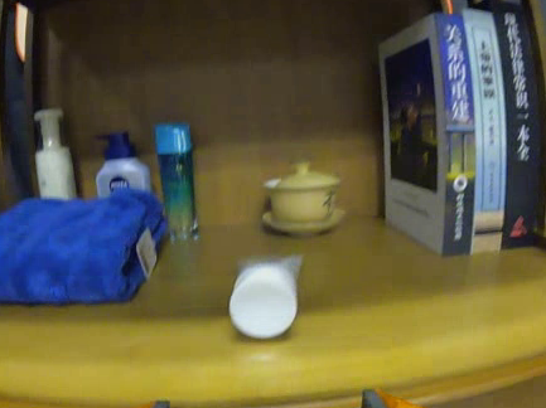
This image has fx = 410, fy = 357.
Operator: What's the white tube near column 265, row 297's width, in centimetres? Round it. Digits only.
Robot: 4
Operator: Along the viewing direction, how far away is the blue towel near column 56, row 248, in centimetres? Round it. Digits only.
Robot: 31
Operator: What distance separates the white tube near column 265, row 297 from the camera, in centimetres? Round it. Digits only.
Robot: 25
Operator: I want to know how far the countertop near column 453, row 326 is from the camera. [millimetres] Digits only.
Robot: 244
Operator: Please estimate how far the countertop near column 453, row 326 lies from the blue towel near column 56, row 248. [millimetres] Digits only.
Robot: 305
